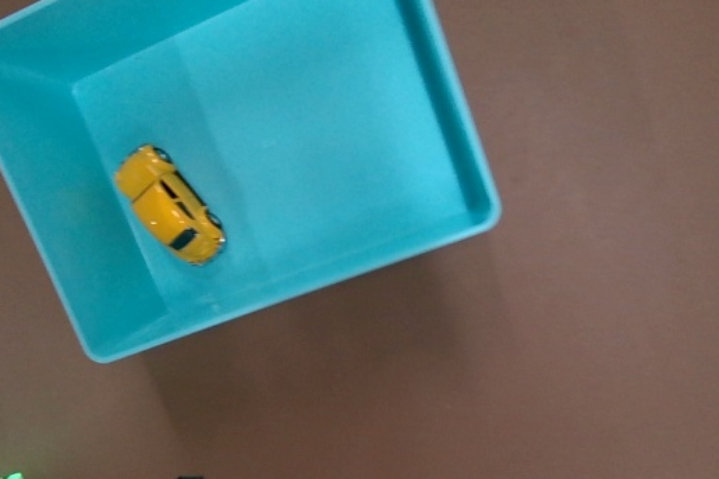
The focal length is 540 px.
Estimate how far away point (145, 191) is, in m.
0.44
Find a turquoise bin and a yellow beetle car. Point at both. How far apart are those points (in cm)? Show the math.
Turquoise bin: at (290, 73), depth ~ 44.1 cm
Yellow beetle car: at (166, 203), depth ~ 43.8 cm
Difference across the image ~ 14.7 cm
Depth difference = 44.1 - 43.8 = 0.3 cm
Straight-line distance = sqrt(difference across the image**2 + depth difference**2) = sqrt(14.7**2 + 0.3**2) = 14.7 cm
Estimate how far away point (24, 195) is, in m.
0.39
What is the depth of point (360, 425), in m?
0.50
